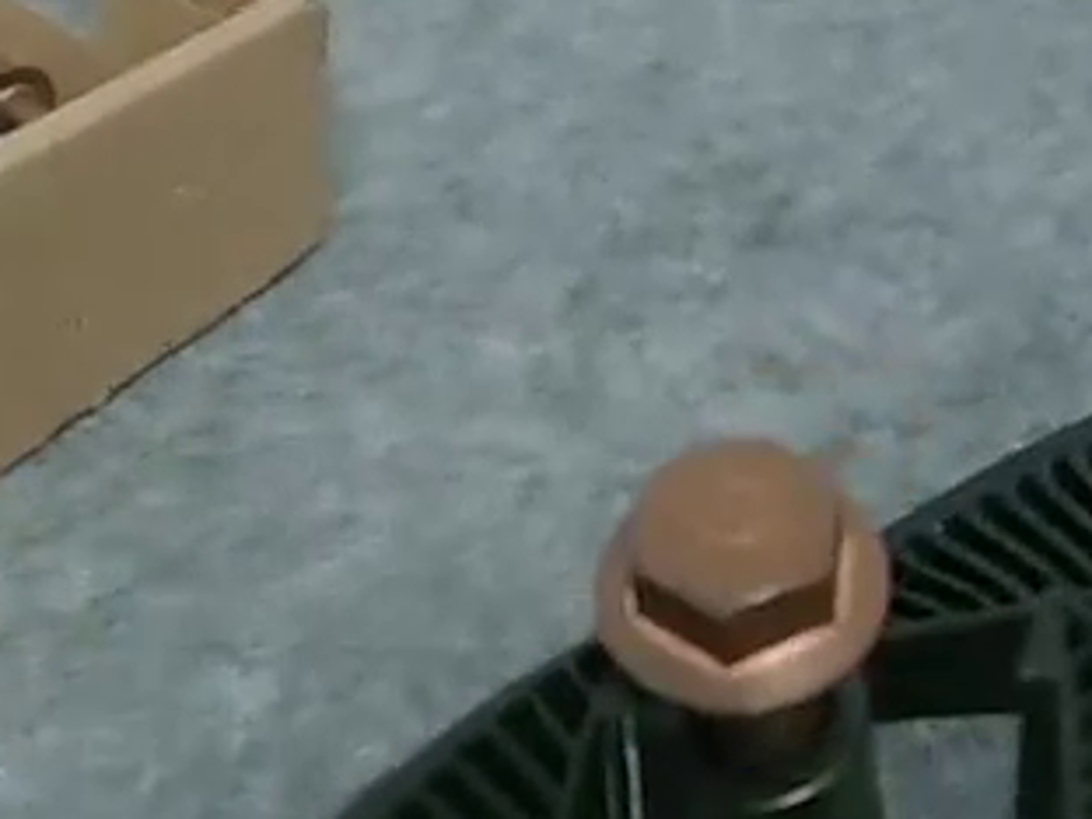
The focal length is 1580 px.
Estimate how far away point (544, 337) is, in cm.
36.4
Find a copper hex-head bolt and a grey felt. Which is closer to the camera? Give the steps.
Copper hex-head bolt: pixel (743, 575), depth ≈ 10.9 cm
Grey felt: pixel (806, 89), depth ≈ 45.4 cm
Compare the depths: 10.9 < 45.4
Answer: copper hex-head bolt
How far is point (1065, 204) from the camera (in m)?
0.436
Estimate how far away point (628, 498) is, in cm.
33.4
